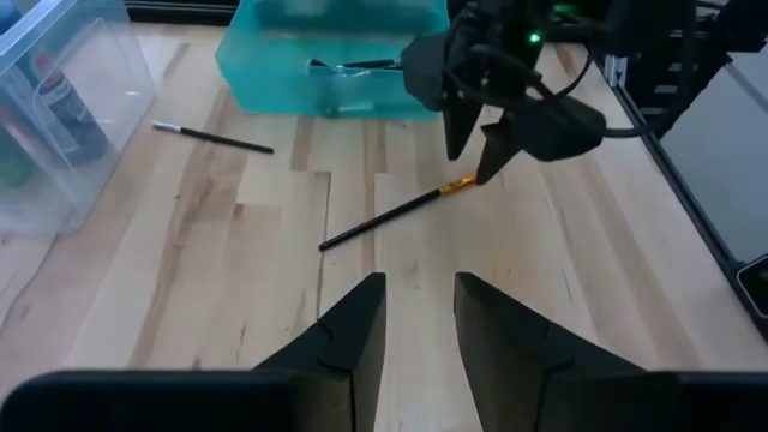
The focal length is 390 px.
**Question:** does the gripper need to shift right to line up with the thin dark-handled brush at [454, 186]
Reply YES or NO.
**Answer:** YES

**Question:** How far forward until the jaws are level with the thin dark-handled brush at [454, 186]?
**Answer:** 28.2 centimeters or so.

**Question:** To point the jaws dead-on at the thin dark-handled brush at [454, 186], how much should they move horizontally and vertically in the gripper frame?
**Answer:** Shift 5.6 centimeters right and 4.6 centimeters down.

